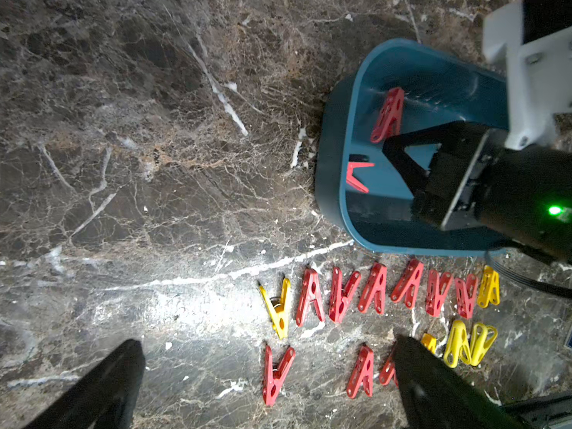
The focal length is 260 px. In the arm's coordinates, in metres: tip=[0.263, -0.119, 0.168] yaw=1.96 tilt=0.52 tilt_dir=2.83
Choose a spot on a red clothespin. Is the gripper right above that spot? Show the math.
Red clothespin: at (275, 376)
Going straight down, the gripper lands at: (207, 246)
Error right in the picture ≈ 0.065 m
Error up in the picture ≈ -0.131 m
Picture right, in the arm's axes = (cos(yaw), sin(yaw)) = (cos(1.96), sin(1.96)) = (-0.379, 0.925)
Picture up, in the arm's axes = (-sin(yaw), cos(yaw)) = (-0.925, -0.379)
Move = error right × picture right + error up × picture up = 0.065 × (-0.379, 0.925) + (-0.131) × (-0.925, -0.379) = (0.097, 0.110) m
Target = tip + move = (0.263, -0.119) + (0.097, 0.110) = (0.360, -0.009) m
Length of the move = √(0.097² + 0.110²) = 0.147 m
Lined up (within 0.02 m)? 0.147 ≥ 0.02, so no
